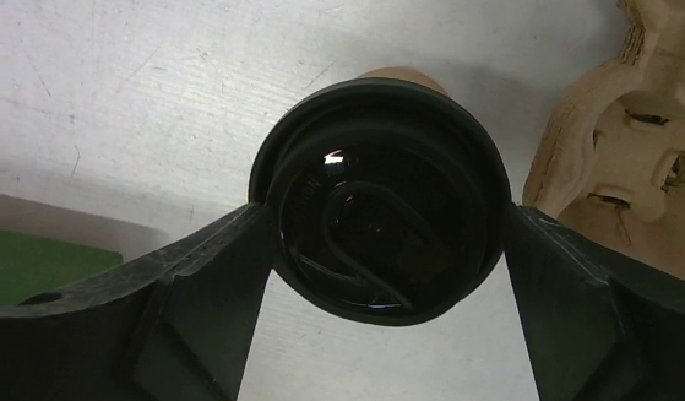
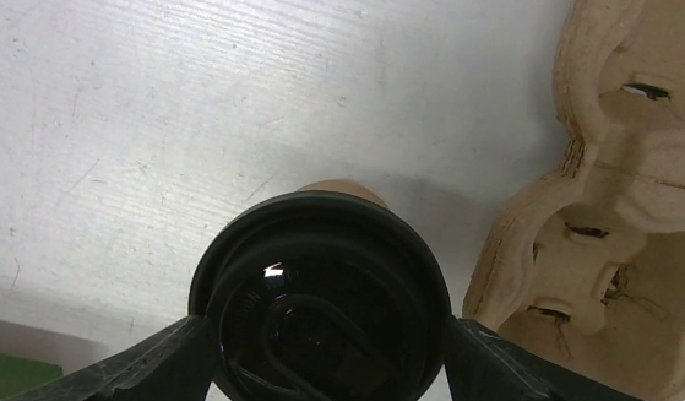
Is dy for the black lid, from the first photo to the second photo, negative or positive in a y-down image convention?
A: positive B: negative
A
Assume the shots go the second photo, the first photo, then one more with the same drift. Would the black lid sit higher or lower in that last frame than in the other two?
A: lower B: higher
B
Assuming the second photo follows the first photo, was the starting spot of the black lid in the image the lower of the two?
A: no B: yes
A
